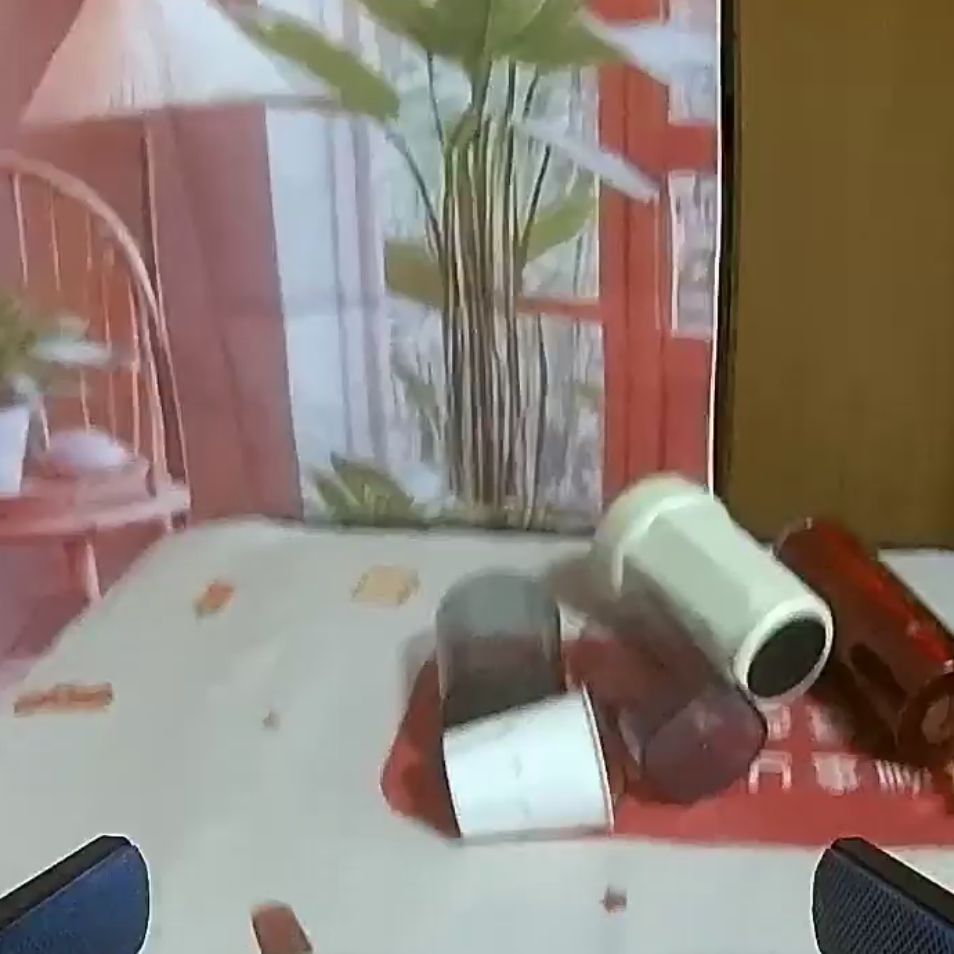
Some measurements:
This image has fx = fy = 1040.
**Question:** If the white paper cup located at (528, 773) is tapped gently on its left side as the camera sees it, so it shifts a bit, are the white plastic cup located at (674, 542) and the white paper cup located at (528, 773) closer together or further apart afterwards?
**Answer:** Closer together.

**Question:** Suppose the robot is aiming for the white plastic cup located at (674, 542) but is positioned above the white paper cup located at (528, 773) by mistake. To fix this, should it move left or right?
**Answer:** Right.

